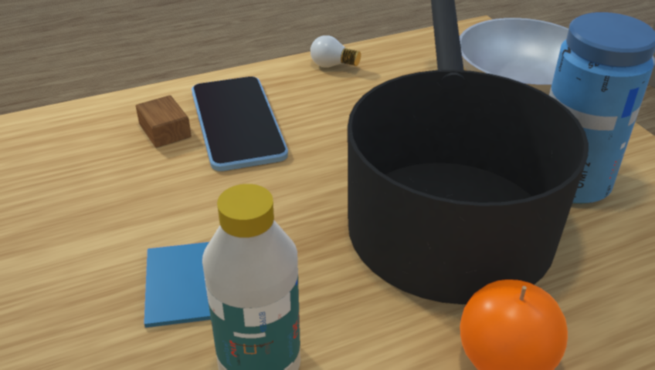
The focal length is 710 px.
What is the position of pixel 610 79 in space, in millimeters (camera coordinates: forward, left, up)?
(509, -204, 76)

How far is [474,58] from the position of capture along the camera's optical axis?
0.753m

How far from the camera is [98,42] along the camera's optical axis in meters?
2.116

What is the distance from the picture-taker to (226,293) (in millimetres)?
389

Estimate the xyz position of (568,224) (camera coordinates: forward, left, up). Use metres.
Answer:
(0.570, -0.194, -0.032)

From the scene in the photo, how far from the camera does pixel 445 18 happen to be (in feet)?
2.026

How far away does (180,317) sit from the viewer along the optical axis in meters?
0.487

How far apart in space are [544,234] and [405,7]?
6.371ft

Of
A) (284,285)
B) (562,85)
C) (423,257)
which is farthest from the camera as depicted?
(562,85)

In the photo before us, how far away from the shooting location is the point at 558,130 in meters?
0.540

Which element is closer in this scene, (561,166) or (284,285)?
(284,285)

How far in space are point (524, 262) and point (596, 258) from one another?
0.286 feet

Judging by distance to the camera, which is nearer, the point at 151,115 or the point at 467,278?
the point at 467,278

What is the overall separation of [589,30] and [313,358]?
309 millimetres

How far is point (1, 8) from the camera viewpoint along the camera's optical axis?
2.293 meters

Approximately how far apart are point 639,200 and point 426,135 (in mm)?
186

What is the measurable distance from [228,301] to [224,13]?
200.0 centimetres

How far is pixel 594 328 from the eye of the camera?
48.7cm

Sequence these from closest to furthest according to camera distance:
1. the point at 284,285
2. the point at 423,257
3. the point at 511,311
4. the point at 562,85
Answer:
1. the point at 284,285
2. the point at 511,311
3. the point at 423,257
4. the point at 562,85

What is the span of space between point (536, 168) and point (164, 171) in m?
0.316

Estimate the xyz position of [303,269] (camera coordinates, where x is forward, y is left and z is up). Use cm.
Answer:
(52.9, 1.8, -6.3)

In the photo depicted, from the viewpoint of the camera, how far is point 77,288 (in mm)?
513

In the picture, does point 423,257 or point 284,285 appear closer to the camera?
point 284,285
